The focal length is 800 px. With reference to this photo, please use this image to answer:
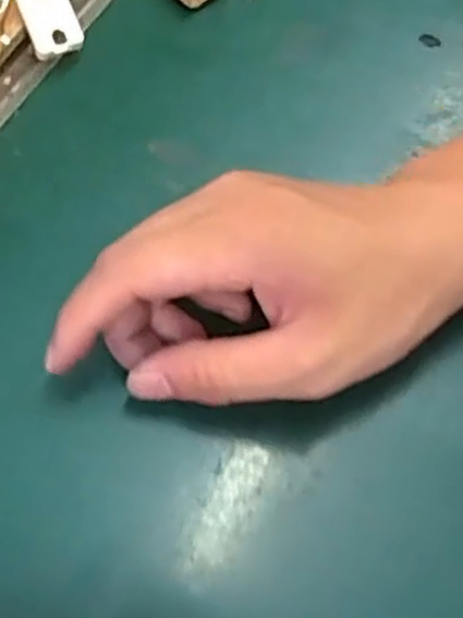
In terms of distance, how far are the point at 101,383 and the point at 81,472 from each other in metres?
0.036

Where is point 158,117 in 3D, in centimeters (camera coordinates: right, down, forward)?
(-3.5, -9.1, 36.8)

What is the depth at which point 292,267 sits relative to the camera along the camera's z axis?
270 mm

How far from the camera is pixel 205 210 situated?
272 mm

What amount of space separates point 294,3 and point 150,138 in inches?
4.56

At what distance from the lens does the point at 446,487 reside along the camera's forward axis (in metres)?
0.313

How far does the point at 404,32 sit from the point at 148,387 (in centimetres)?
23.2

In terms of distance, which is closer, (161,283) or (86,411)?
(161,283)

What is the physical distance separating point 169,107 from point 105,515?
18.8 centimetres

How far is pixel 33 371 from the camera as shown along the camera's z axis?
1.025 feet

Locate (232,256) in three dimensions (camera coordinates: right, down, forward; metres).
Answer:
(0.000, -0.018, 0.266)

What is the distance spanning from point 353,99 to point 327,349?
6.18 inches

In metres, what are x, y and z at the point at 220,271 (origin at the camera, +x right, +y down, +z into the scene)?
(-0.004, -0.013, 0.266)

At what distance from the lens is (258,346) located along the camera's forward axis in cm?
28.1

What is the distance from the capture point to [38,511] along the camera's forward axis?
11.32 inches

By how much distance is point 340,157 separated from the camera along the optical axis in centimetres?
36.7

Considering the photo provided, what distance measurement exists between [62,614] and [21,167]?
0.187 meters

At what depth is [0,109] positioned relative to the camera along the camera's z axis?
36.6 cm

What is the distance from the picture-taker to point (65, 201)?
343mm
